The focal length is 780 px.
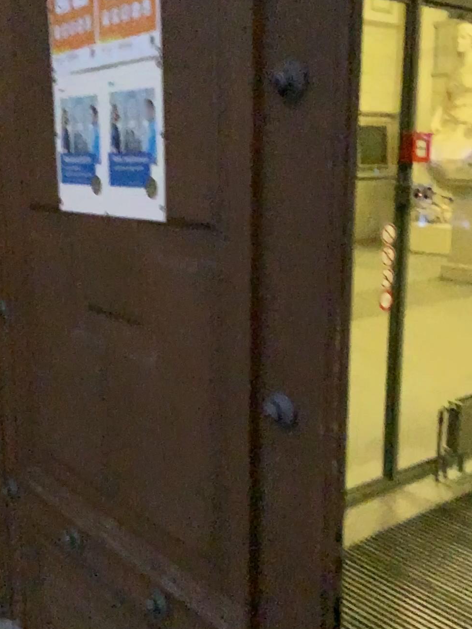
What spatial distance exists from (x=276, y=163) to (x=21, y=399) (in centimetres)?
117

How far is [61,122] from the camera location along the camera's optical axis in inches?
68.0

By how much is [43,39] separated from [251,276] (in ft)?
2.83

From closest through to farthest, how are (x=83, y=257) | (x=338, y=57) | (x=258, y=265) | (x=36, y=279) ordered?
1. (x=338, y=57)
2. (x=258, y=265)
3. (x=83, y=257)
4. (x=36, y=279)

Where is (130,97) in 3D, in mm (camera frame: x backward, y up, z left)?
(-1507, 426, 206)

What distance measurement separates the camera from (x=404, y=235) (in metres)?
3.72

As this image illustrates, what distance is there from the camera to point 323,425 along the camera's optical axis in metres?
1.18

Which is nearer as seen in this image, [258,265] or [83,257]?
[258,265]

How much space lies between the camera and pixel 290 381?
125 centimetres

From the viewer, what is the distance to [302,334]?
1211 millimetres

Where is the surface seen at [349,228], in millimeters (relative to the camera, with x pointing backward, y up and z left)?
(-1140, 125, -165)

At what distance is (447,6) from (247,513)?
305 centimetres

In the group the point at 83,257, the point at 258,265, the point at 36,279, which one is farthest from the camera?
the point at 36,279

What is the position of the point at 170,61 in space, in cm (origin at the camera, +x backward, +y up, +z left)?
(-139, 46, 12)

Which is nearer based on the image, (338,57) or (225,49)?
(338,57)

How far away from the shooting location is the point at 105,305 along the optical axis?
170 cm

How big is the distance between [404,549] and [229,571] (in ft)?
6.64

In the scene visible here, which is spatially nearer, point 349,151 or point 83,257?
point 349,151

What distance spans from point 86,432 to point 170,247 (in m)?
0.58

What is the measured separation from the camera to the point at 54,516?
202 cm

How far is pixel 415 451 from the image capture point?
14.6 feet

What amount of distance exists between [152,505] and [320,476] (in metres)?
0.56

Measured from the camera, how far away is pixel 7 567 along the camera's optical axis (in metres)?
2.29
